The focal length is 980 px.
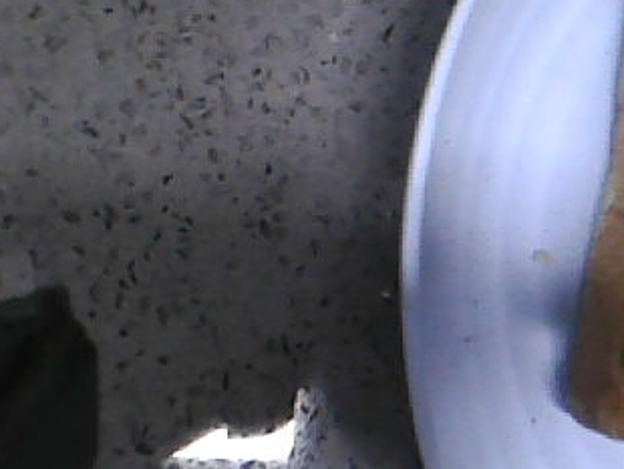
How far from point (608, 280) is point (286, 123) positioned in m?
0.071

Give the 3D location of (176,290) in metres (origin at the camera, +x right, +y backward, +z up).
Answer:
(-0.025, -0.189, -0.010)

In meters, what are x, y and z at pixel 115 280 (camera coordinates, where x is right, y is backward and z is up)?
(-0.036, -0.186, -0.008)

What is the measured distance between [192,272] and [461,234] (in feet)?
0.169

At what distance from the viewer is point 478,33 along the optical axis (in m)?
0.174

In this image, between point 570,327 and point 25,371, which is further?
point 570,327

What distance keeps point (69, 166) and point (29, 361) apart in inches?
3.64

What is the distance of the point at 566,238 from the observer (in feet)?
0.657

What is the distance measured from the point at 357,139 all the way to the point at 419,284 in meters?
0.039

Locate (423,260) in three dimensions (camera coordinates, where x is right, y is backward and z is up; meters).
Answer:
(0.020, -0.172, -0.005)

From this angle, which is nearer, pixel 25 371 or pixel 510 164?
pixel 25 371

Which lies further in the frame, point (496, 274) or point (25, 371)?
point (496, 274)

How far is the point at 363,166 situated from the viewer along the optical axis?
0.199 metres

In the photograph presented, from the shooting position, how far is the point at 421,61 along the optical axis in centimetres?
20.2

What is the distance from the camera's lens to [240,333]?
0.192 metres

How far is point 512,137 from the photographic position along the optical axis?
192 millimetres

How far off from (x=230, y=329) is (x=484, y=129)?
0.061 m

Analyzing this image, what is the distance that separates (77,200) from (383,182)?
59mm

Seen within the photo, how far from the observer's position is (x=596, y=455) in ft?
0.676

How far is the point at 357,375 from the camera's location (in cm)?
19.9

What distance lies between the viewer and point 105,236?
186mm
